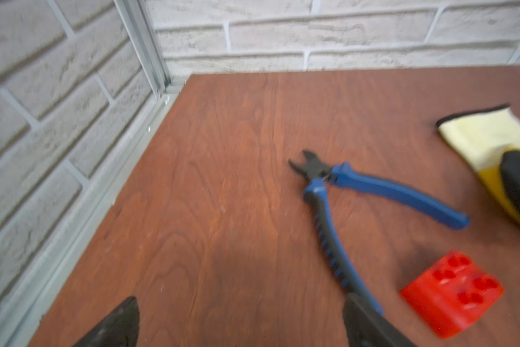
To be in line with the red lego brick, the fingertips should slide 13.6 centimeters right.
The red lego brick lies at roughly 13.3 centimeters from the camera.
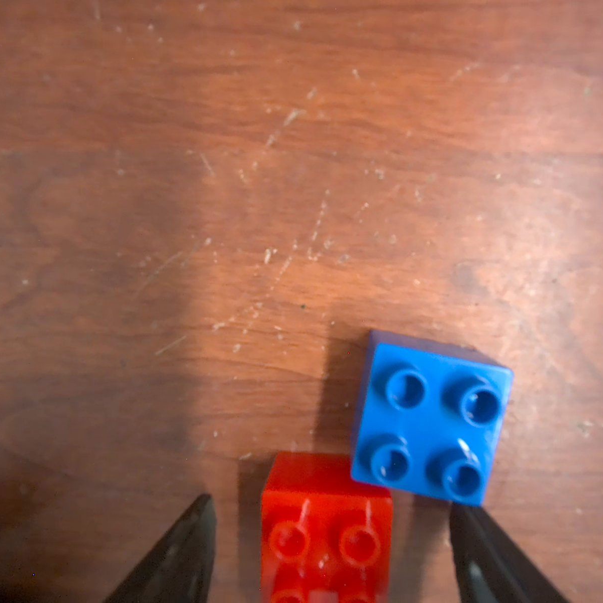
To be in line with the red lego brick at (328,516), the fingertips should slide 0.2 centimeters left.
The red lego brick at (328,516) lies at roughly 8.3 centimeters from the camera.
